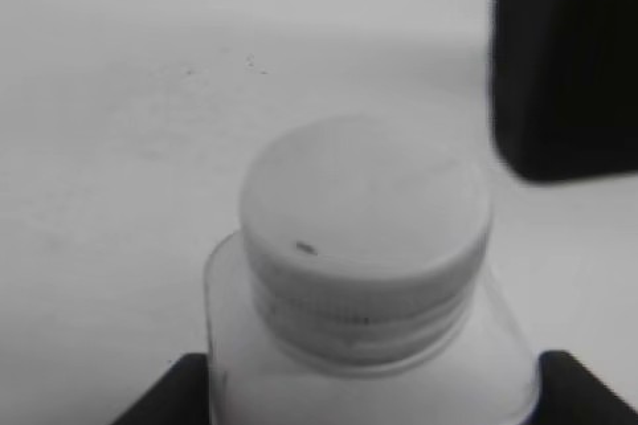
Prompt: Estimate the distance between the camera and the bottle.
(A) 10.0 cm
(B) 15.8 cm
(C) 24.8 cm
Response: A

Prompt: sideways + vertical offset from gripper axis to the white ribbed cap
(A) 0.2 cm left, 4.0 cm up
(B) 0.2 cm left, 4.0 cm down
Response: A

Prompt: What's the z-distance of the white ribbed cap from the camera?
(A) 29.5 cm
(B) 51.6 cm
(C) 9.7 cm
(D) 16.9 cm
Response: C

